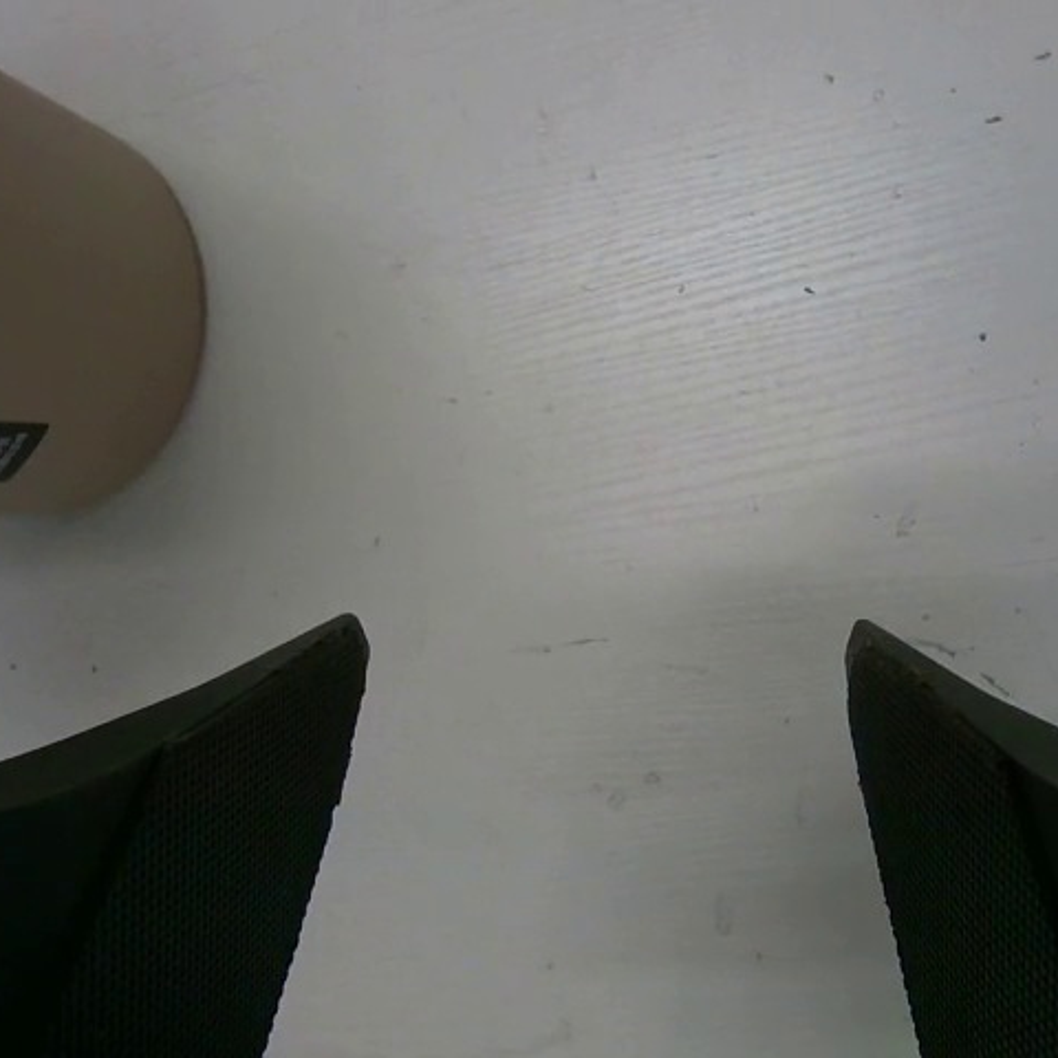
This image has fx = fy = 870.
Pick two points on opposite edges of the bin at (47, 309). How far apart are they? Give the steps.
Physical size ≈ 13.8 cm
Opposite edges: (70, 111), (70, 510)
Size in the image = 510 − 111 = 399 px
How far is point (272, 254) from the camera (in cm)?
32.1
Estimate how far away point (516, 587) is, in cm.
30.3
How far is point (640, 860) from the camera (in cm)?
29.7
